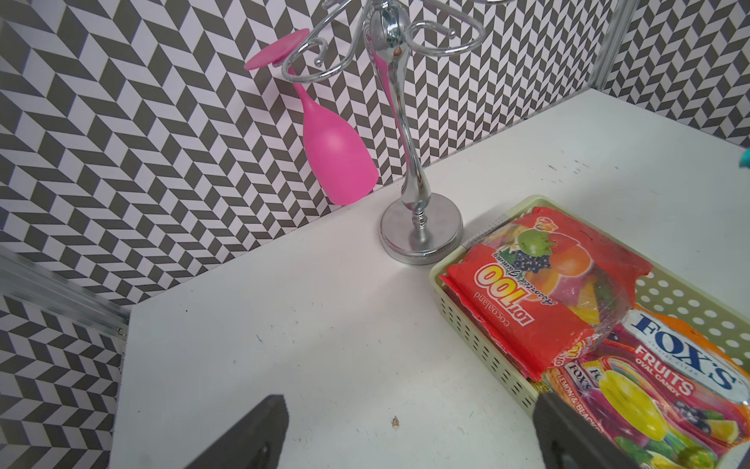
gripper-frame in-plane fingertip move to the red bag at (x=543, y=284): Right: 146 mm; down: 59 mm.
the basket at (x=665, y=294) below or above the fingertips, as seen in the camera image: Above.
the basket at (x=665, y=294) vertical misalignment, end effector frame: Down: 85 mm.
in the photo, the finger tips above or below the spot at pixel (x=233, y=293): Below.
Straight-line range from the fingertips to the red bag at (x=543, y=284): 226 mm.
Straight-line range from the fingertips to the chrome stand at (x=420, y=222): 364 mm.
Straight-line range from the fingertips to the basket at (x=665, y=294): 362 mm.
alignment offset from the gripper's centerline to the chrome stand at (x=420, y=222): Right: 40 mm; down: 72 mm.
